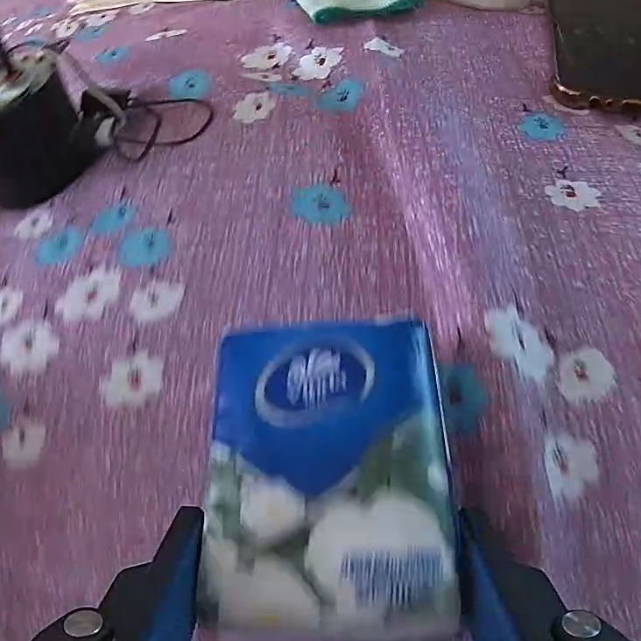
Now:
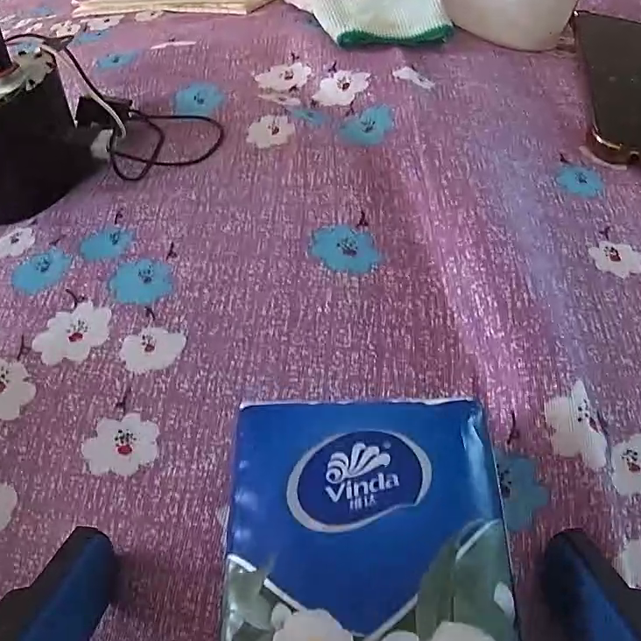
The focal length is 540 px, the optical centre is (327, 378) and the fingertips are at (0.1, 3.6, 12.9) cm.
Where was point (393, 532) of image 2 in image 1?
[340, 419]
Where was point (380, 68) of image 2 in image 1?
[353, 41]
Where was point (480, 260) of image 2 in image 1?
[432, 204]
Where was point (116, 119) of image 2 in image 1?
[116, 109]
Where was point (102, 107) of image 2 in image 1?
[102, 100]
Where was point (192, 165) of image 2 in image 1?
[186, 142]
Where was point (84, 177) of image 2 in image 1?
[92, 161]
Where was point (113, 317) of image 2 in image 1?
[122, 278]
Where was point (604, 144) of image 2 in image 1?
[565, 91]
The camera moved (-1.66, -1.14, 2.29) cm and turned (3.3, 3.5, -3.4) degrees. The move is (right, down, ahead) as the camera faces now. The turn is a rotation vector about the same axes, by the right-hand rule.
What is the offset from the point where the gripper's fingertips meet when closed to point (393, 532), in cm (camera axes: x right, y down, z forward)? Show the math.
Same point in image 1: (340, 419)
Lens distortion: small
With the camera's turn undone = (340, 419) rotated by (-3.3, -3.5, 3.4) degrees = (304, 450)
Disparity in x = 304 − 393 = -89 px
Pixels from centre = 304 − 327 = -23 px
Depth = (focal length × move right − pixels from centre × move ahead) ÷ disparity = (540 × (-1.66) − (-23) × 2.29) ÷ (-89) = (-896.4 − (-52.67)) ÷ (-89) = -843.73 ÷ (-89) = 9.5 cm
Right of the camera = (x − centre x) × depth ÷ focal length = (393 − 327) × 9.5 ÷ 540 = 1.2 cm
Down from the camera = (y − centre y) × depth ÷ focal length = (532 − 378) × 9.5 ÷ 540 = 2.7 cm
From the fingertips = (right, down, depth) − fingertips = (1.2, 2.7, 9.5) − (0.1, 3.6, 12.9) = (1.1, -0.9, -3.4) cm
Between the fingers? maybe
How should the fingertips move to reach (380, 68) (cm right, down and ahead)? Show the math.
Same point in image 1: (353, 41)
Lens distortion: significant, but it mostly cancels in the depth
With the camera's turn undone = (353, 41) rotated by (-3.3, -3.5, 3.4) degrees = (338, 84)
Disparity in x = 338 − 380 = -42 px
Pixels from centre = 338 − 327 = 11 px
Depth = (focal length × move right − pixels from centre × move ahead) ÷ disparity = (540 × (-1.66) − 11 × 2.29) ÷ (-42) = (-896.4 − 25.19) ÷ (-42) = -921.59 ÷ (-42) = 21.9 cm
Right of the camera ≈ 2.4 cm
Down from the camera ≈ -14.3 cm
From the fingertips = (right, down, depth) − fingertips = (2.4, -14.3, 21.9) − (0.1, 3.6, 12.9) = (2.3, -17.9, 9.0) cm
Between the fingers? no
